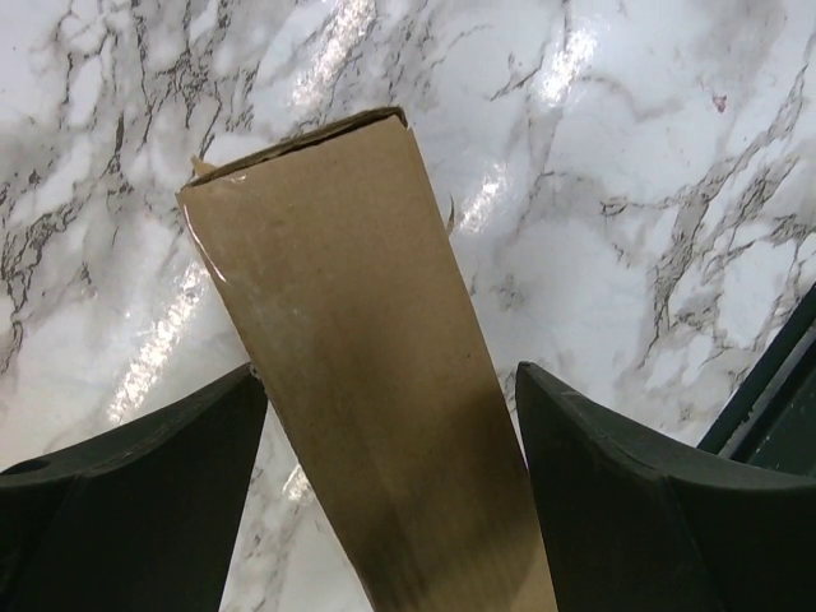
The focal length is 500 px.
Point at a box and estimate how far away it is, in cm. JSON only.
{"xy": [319, 230], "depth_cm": 10.6}
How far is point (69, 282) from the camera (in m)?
0.18
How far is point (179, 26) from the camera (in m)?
0.17
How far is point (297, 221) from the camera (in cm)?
10.4
